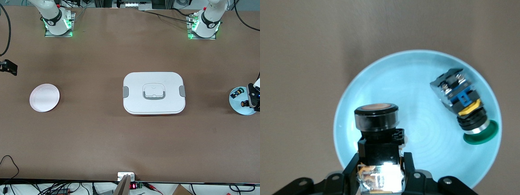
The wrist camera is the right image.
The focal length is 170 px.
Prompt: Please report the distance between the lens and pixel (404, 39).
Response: 7.6 inches.

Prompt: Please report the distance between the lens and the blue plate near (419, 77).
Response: 7.7 inches.

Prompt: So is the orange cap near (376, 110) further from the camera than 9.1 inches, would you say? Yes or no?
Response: No.

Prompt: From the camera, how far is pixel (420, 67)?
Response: 7.5 inches.

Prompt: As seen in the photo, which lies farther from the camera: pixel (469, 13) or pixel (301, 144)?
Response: Pixel (301, 144).

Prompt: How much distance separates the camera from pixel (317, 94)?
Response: 8.2 inches.

